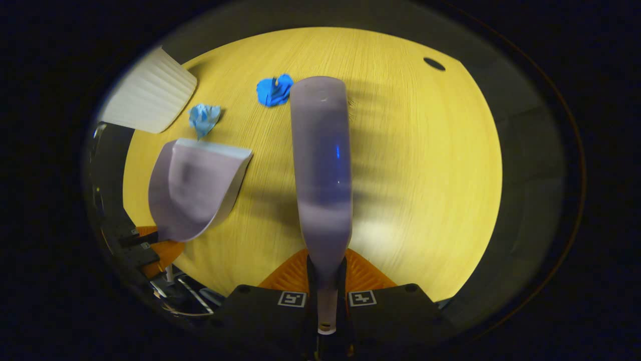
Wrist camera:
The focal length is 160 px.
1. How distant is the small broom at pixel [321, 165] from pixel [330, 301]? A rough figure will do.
~118 millimeters
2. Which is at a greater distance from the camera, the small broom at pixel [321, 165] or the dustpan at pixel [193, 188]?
The dustpan
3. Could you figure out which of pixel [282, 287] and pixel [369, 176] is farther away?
Pixel [369, 176]
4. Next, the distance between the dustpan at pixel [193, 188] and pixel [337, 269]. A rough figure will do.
~225 millimeters
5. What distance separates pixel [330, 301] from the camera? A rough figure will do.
~109 millimeters
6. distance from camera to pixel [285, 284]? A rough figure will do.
~87 millimeters
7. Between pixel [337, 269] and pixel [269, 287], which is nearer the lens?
Pixel [269, 287]
